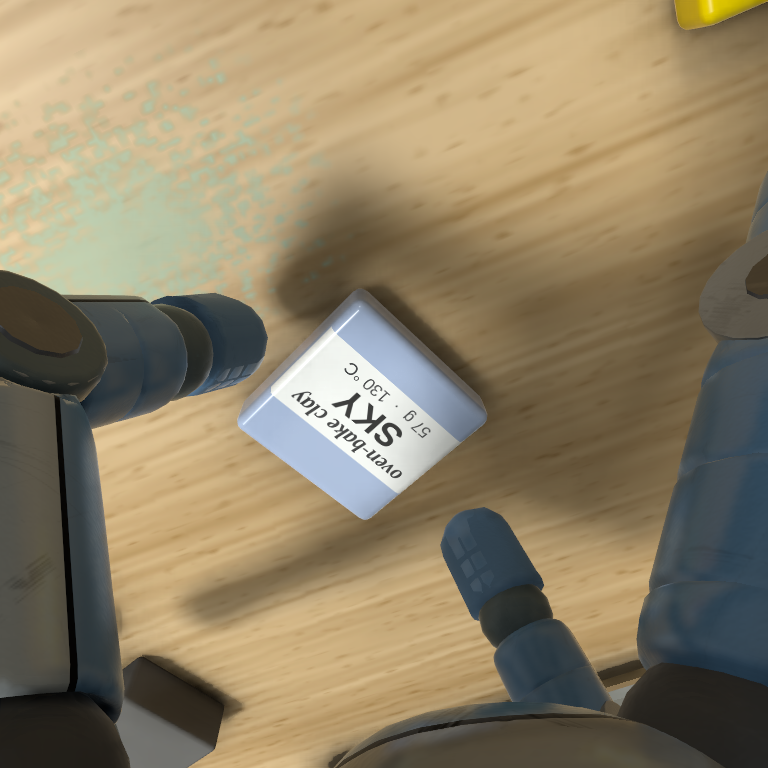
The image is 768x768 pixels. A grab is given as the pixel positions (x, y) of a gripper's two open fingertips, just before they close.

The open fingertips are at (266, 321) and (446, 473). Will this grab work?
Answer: Yes

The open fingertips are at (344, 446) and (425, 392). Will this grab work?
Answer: No

